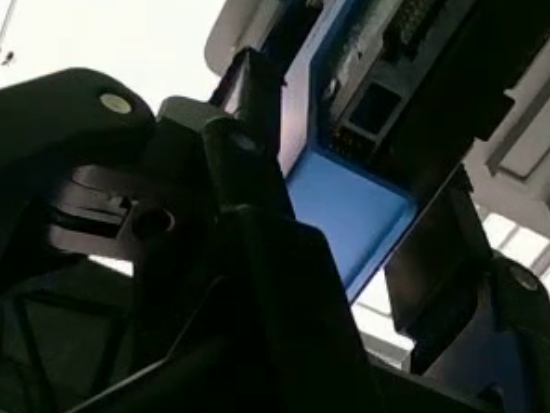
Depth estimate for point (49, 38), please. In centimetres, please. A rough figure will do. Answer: ~28 cm.
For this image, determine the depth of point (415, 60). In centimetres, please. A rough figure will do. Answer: ~11 cm.
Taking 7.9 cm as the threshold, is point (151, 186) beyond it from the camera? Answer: Yes.
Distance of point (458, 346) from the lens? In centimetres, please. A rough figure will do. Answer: ~12 cm.
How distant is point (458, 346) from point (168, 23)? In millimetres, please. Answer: ~193 mm.
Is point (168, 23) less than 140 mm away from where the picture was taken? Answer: No.
